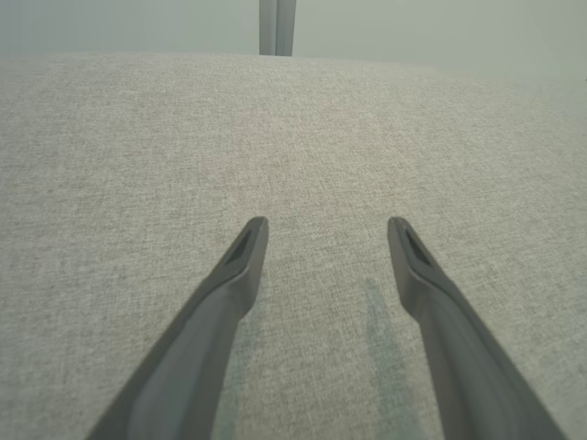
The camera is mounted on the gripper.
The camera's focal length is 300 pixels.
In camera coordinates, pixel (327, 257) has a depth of 13.1 centimetres.
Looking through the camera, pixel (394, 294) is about 12.2 centimetres away.
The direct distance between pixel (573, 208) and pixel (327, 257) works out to 16.6 centimetres.
